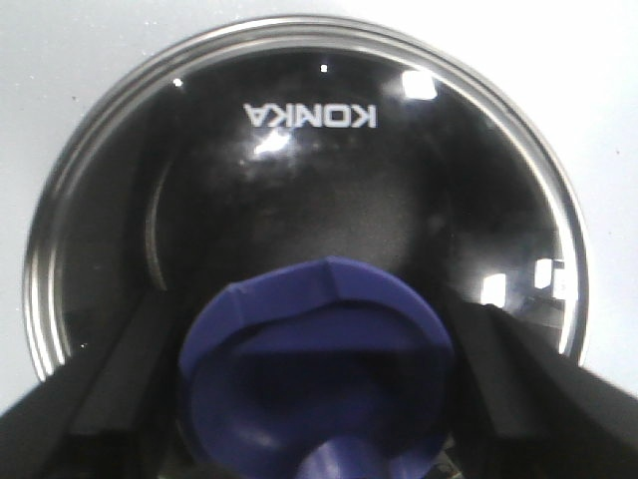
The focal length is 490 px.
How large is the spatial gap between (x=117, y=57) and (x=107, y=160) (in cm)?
9.6

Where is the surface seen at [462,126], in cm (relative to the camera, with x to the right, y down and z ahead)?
(4.2, -2.7, 14.4)

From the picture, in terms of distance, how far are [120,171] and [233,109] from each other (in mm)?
41

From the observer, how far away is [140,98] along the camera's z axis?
14.0 centimetres

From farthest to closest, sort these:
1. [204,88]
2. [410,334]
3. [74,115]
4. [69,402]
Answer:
[74,115] → [204,88] → [410,334] → [69,402]

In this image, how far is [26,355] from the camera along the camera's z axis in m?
0.24

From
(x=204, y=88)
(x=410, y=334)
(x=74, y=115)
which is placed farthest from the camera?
(x=74, y=115)

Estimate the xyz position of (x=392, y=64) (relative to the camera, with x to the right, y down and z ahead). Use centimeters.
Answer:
(2.1, -4.3, 13.9)

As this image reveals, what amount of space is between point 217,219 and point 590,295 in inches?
4.54

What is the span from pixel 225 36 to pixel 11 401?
0.22 metres

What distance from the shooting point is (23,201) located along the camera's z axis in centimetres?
23.1

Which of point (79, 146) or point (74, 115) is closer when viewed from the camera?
point (79, 146)

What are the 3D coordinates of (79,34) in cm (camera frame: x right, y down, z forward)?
(-10.6, -8.0, 21.7)

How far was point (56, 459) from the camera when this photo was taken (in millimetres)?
68

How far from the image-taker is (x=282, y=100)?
0.446 ft

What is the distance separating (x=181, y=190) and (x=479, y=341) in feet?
0.30

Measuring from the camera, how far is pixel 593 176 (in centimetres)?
23.7

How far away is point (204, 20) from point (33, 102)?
0.283ft

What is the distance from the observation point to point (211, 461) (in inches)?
3.74

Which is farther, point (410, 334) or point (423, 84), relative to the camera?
point (423, 84)

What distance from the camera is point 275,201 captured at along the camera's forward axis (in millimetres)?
142

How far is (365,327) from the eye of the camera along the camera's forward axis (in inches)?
3.76

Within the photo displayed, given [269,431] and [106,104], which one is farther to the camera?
[106,104]
